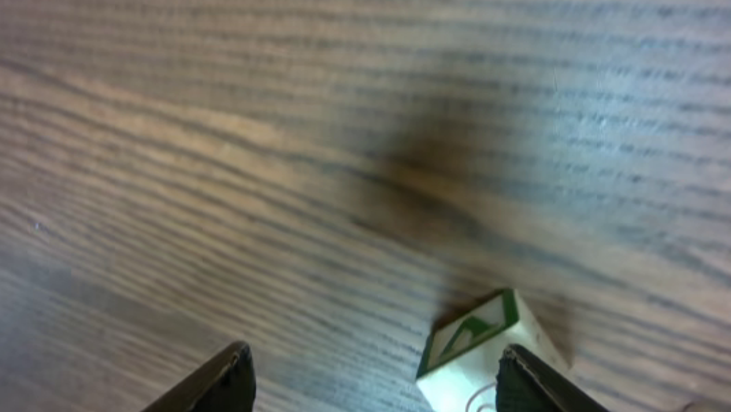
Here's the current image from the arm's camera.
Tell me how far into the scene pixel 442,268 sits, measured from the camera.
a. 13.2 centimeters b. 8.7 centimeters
a. 13.2 centimeters
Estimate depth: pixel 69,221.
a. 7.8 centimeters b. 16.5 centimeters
b. 16.5 centimeters
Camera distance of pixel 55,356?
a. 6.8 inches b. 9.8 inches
a. 6.8 inches
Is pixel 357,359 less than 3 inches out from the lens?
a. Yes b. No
b. No
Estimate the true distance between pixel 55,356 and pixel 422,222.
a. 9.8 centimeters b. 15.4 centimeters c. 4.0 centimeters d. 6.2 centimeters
b. 15.4 centimeters
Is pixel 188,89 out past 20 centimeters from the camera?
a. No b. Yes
a. No
